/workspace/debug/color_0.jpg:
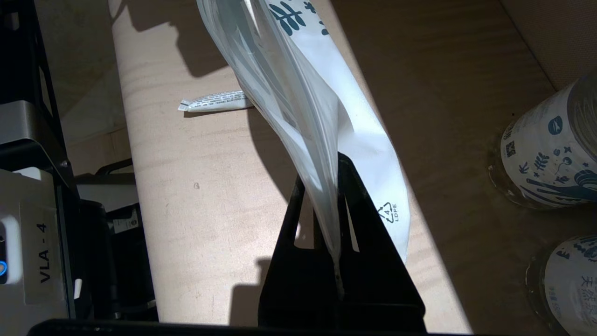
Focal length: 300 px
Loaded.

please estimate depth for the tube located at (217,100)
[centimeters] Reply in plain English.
23.8 centimeters from the camera.
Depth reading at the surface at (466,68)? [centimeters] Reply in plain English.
Around 25.9 centimeters.
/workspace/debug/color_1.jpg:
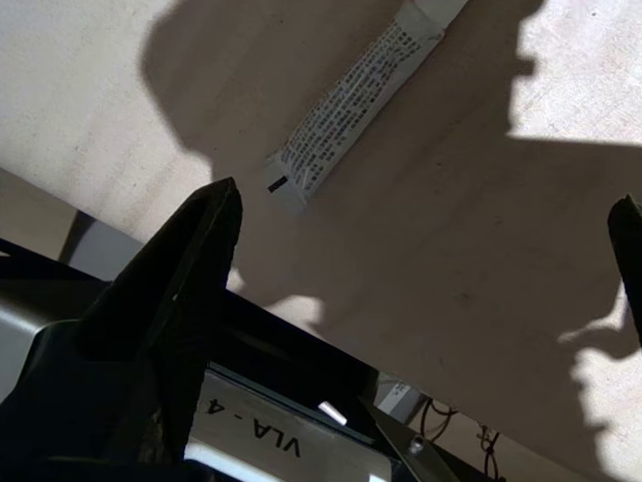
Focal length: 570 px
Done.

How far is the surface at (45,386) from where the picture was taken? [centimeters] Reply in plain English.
Roughly 7.2 centimeters from the viewpoint.
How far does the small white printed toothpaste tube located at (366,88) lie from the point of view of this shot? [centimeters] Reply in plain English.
Looks like 13.6 centimeters.
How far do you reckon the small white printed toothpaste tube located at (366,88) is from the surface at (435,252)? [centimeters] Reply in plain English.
Just about 5.2 centimeters.
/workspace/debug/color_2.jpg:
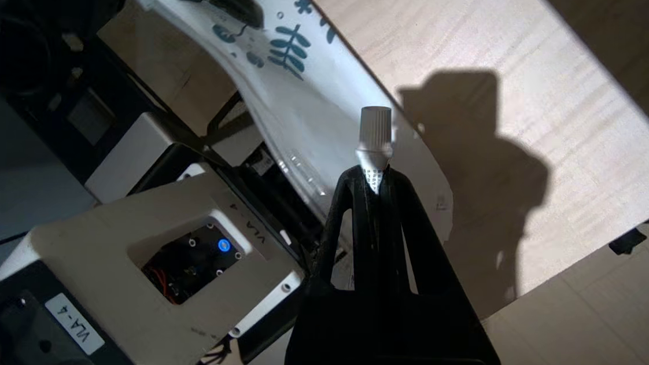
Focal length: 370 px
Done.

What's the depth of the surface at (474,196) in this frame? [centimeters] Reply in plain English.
It's 28.2 centimeters away.
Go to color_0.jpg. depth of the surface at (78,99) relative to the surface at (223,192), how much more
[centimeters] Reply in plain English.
Looks like 89.8 centimeters.
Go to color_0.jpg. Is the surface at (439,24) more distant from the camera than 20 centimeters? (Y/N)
Y
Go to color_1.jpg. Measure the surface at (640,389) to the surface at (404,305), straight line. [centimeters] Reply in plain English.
Looks like 8.1 centimeters.
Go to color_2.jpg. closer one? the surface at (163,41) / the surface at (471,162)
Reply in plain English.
The surface at (471,162), by the look of it.
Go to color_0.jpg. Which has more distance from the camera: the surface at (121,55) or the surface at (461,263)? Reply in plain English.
Probably the surface at (121,55).
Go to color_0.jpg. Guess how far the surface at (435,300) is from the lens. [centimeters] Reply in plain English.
That's 20.7 centimeters.
